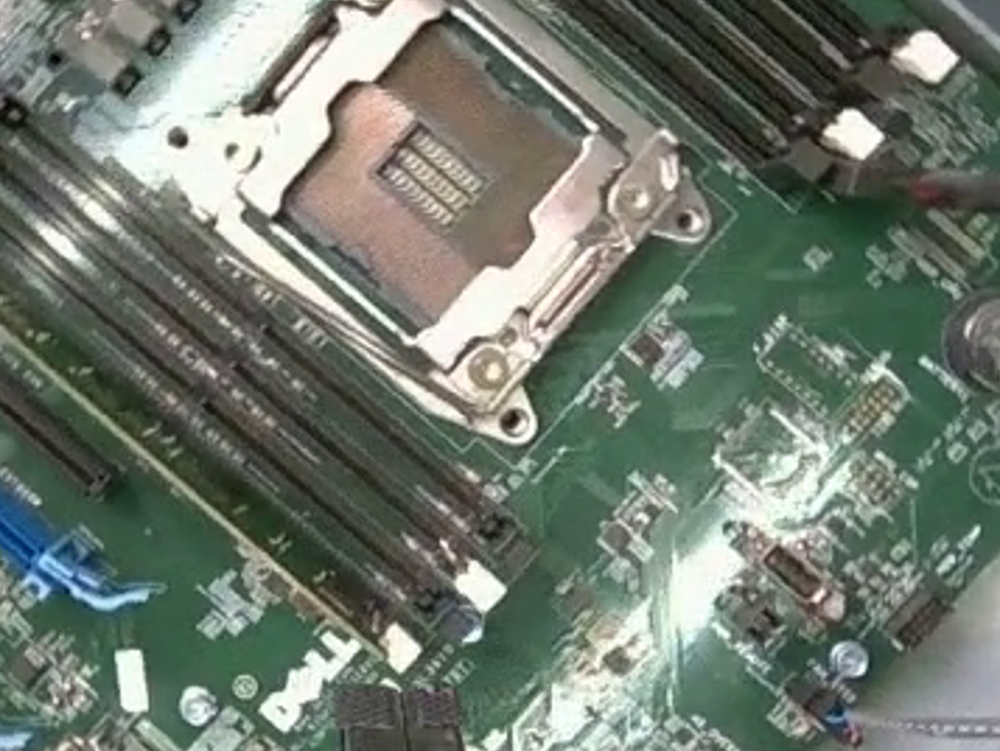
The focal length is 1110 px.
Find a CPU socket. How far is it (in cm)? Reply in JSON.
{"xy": [427, 175], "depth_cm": 23.5}
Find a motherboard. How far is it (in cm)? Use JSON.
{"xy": [228, 250], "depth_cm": 23.9}
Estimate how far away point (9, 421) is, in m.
0.239
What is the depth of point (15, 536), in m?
0.237
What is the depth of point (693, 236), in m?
0.233
